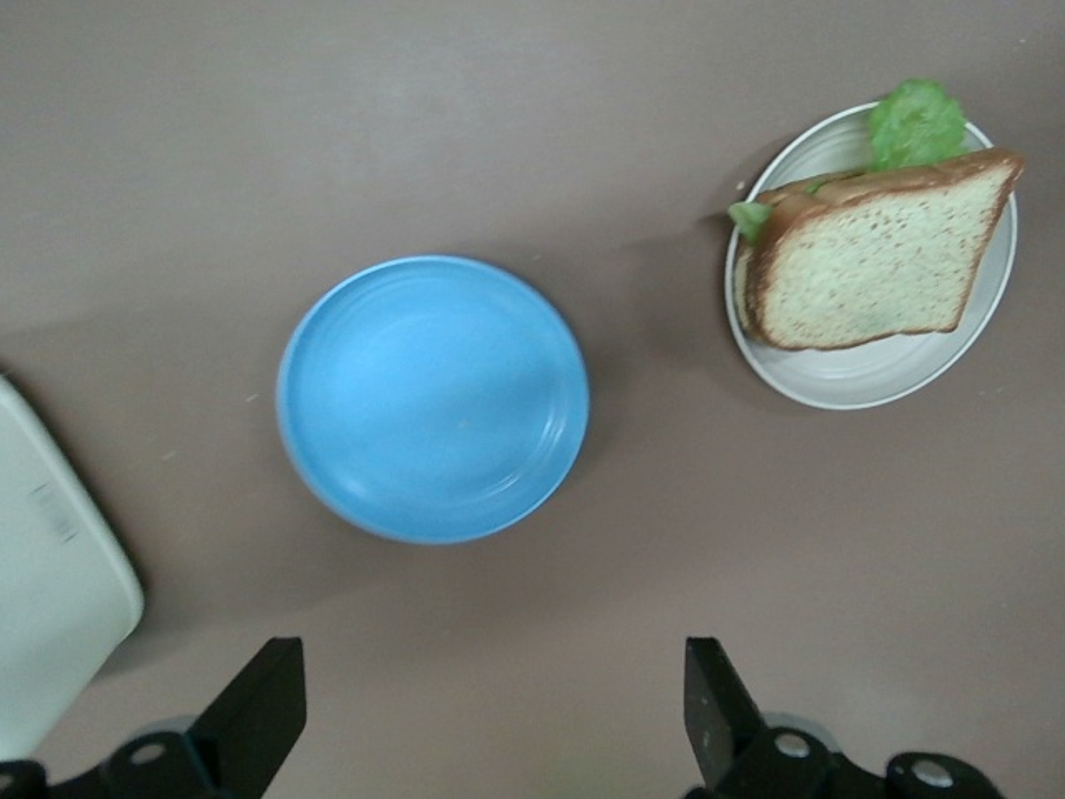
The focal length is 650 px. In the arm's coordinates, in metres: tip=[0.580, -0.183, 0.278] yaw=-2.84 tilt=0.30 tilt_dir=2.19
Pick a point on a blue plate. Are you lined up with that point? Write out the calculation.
Blue plate: pixel (435, 382)
Spot straight below the gripper: (478, 343)
Offset right in the picture ≈ -0.031 m
Offset up in the picture ≈ -0.026 m
Picture right, in the arm's axes = (cos(yaw), sin(yaw)) = (cos(-2.84), sin(-2.84)) = (-0.955, -0.297)
Picture up, in the arm's axes = (-sin(yaw), cos(yaw)) = (0.297, -0.955)
Move = offset right × picture right + offset up × picture up = -0.031 × (-0.955, -0.297) + (-0.026) × (0.297, -0.955) = (0.022, 0.034) m
Goal = tip + move = (0.580, -0.183) + (0.022, 0.034) = (0.602, -0.149) m
Distance to move = √(0.022² + 0.034²) = 0.040 m
Lined up (within 0.02 m)? 0.040 ≥ 0.02, so no
